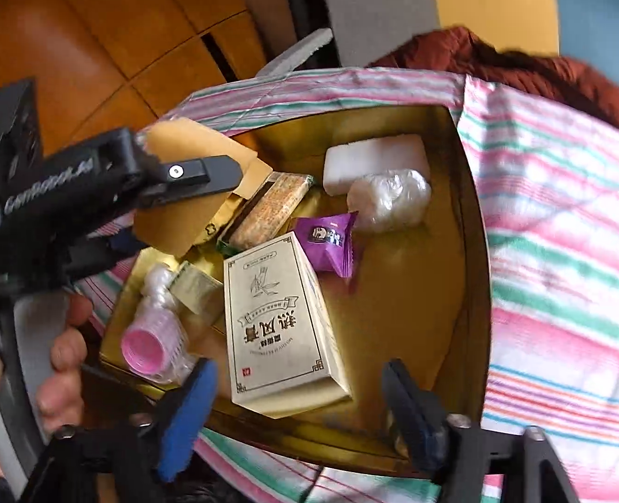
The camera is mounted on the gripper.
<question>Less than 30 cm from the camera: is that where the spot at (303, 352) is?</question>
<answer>Yes</answer>
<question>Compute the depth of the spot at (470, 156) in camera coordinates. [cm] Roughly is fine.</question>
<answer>About 24 cm</answer>
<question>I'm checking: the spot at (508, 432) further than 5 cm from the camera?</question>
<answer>Yes</answer>
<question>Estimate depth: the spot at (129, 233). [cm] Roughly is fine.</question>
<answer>About 16 cm</answer>
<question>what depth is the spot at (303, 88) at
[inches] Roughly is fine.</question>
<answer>About 17 in</answer>
